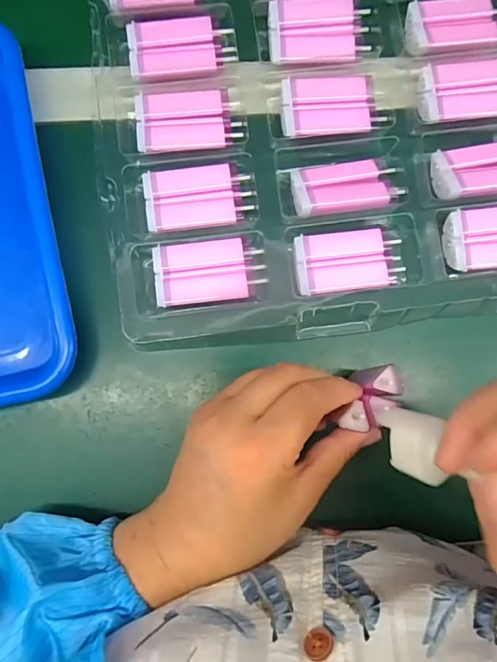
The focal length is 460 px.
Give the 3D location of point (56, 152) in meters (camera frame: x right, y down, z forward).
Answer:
(-0.134, -0.125, 0.322)

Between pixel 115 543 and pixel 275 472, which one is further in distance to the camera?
pixel 115 543

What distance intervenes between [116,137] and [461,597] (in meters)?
0.312

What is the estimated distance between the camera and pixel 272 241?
0.294 m

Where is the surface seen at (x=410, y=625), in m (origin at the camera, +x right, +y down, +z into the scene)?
(0.066, 0.120, 0.189)

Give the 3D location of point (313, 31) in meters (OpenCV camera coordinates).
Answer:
(0.044, -0.206, 0.318)

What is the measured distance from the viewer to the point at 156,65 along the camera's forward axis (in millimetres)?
312

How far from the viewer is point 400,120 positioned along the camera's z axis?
0.331 meters

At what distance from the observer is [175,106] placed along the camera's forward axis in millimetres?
311

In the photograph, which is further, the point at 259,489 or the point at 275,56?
the point at 275,56

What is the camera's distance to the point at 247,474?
209 mm

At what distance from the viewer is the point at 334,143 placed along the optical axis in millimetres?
321

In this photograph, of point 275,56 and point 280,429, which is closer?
point 280,429

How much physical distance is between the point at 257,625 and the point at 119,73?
0.330 meters

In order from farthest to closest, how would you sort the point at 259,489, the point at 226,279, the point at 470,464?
the point at 226,279 > the point at 259,489 > the point at 470,464

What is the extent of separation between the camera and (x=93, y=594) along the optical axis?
22.5 centimetres

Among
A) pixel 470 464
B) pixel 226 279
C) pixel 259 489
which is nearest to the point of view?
pixel 470 464

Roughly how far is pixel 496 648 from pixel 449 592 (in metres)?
0.028

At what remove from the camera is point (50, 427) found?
30.2 centimetres

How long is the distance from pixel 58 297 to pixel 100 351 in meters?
0.048

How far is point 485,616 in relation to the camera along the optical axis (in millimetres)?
184

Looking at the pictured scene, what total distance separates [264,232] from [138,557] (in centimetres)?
19.9

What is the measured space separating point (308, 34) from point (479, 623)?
350 millimetres
